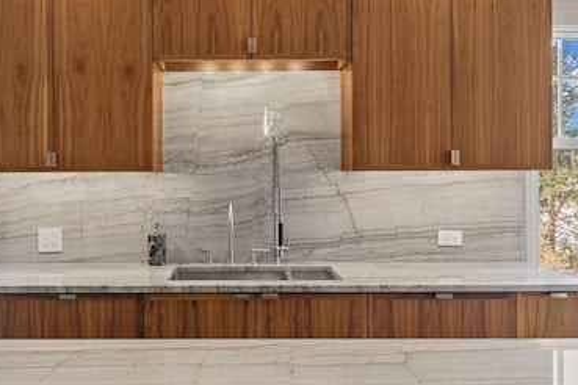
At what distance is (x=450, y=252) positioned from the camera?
358 centimetres

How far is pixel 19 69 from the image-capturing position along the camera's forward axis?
308 cm

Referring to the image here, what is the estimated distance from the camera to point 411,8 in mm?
3155

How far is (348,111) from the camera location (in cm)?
326

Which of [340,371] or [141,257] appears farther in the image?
[141,257]

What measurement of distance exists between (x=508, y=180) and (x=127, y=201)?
1872 mm

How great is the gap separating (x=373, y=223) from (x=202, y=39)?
1.23 meters

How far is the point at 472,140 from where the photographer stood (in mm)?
3198

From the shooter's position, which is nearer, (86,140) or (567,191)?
(86,140)

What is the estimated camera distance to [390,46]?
124 inches

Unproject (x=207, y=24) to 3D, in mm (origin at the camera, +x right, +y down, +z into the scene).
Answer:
(-356, -736, 3099)

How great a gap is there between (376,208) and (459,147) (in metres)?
0.56

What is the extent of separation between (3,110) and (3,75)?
0.15 metres

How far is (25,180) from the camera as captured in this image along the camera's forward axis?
347cm

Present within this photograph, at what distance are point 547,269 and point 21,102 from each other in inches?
99.8

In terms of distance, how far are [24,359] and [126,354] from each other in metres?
0.21

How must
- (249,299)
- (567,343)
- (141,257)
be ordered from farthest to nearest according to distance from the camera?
(141,257)
(249,299)
(567,343)

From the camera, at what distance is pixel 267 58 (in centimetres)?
312

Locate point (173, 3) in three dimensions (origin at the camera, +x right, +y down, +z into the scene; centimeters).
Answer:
(-51, -83, 309)

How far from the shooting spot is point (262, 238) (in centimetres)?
354

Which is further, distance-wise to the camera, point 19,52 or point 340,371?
point 19,52

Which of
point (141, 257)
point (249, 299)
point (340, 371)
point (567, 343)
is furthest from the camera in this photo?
point (141, 257)

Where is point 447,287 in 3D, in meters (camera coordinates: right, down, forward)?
(0.62, 0.37, 2.88)
